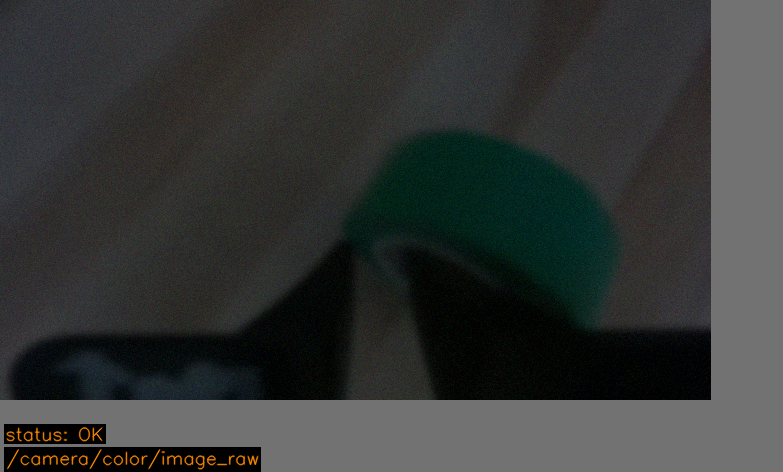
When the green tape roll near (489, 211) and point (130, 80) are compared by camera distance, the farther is point (130, 80).
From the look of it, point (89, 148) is 0.10 metres from the camera.
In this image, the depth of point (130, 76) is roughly 0.10 metres.
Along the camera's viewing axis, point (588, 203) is 0.07 metres out.
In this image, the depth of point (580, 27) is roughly 0.11 metres.
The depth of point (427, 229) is 0.07 metres.
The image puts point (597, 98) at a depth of 0.11 metres.
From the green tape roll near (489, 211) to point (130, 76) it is 0.10 metres.
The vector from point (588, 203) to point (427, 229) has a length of 0.03 metres.
